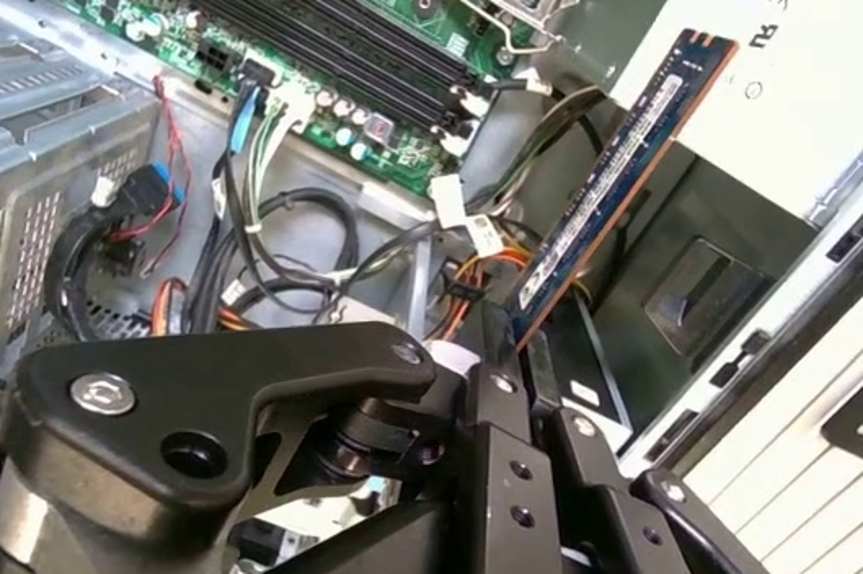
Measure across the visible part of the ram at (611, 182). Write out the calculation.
Physical span ≈ 7.1 cm
Opposite edges: (512, 327), (712, 35)
Apparent span = √((712 - 512)² + (327 - 35)²) = 354 px
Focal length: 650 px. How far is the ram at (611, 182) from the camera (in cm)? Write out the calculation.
Distance from the camera = focal length · physical span / apparent span = 650 · 7.1 / 354 = 13.0 cm
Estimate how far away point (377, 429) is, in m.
0.11
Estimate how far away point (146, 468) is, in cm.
6.6
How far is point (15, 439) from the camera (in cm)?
6.7
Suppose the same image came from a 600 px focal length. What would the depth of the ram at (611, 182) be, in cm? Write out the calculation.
Distance from the camera = focal length · physical span / apparent span = 600 · 7.1 / 354 = 12.0 cm
